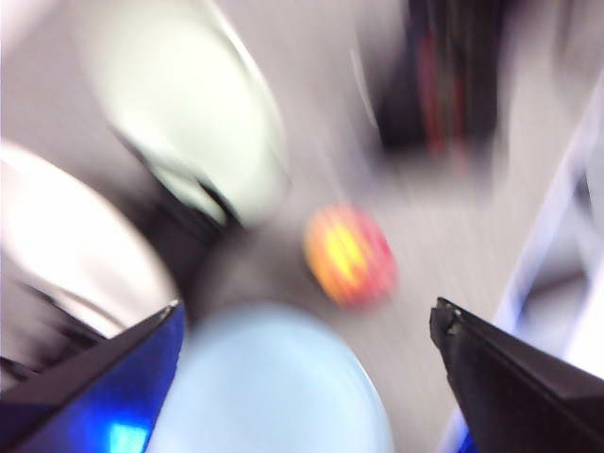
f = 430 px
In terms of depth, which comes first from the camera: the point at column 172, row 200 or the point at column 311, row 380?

the point at column 311, row 380

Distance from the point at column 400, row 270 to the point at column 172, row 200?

approx. 253 millimeters

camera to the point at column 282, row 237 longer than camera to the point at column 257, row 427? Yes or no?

yes

